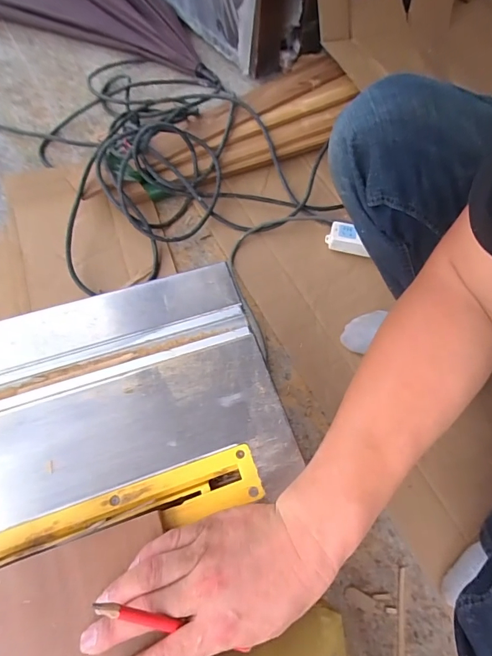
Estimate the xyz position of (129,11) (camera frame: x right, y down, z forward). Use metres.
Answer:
(-0.293, -0.798, 1.039)

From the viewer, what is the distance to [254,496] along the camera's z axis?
35.1 centimetres

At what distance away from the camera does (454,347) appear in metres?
0.313

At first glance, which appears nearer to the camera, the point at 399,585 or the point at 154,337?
the point at 154,337

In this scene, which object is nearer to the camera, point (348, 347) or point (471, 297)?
point (471, 297)

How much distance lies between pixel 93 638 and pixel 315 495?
185 millimetres

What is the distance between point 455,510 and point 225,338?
49.7cm

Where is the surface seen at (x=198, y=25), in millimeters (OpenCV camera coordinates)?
(-120, -774, 1048)

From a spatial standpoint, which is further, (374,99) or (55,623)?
(374,99)

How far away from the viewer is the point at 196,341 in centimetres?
41.0

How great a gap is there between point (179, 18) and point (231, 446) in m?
1.222

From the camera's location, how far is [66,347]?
1.322ft

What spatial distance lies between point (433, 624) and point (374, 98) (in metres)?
0.677

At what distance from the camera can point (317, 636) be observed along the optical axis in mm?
369

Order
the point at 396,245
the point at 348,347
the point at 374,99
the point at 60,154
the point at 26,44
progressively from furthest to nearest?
the point at 26,44 → the point at 60,154 → the point at 348,347 → the point at 396,245 → the point at 374,99

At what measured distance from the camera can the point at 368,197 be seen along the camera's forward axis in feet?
1.423

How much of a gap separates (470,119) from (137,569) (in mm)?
491

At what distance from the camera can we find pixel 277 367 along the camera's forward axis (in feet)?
2.327

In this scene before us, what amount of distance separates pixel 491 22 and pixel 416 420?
55.89 inches

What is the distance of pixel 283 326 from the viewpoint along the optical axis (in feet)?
2.437

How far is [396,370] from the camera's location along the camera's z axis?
31.5cm

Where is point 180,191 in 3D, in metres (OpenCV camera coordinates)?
(-0.133, -0.279, 0.835)

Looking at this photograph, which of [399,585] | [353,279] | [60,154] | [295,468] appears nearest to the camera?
[295,468]
